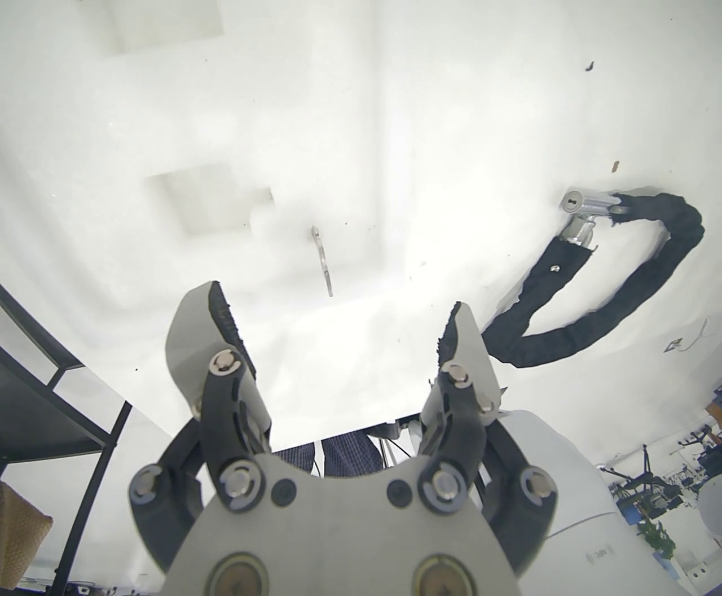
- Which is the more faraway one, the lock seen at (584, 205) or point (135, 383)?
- Point (135, 383)
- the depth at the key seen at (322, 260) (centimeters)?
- Roughly 20.2 cm
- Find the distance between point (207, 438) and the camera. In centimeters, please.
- Roughly 7.0 cm
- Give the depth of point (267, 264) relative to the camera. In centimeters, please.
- Roughly 19.5 cm
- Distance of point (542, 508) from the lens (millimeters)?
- Roughly 64 mm
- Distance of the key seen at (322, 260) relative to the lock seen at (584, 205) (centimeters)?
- Roughly 20.7 cm
